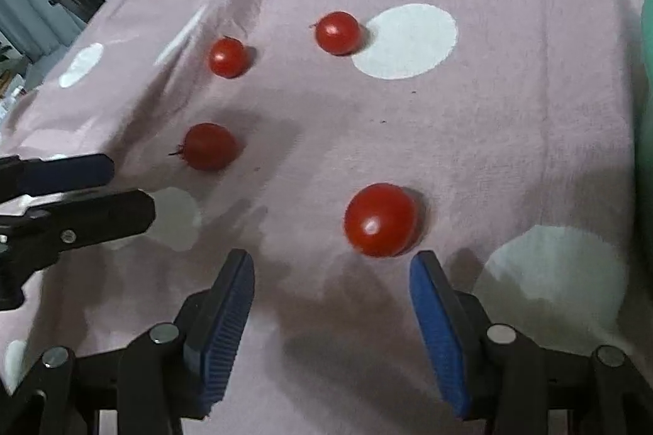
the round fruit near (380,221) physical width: 2.9cm.
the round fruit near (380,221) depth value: 14.4cm.
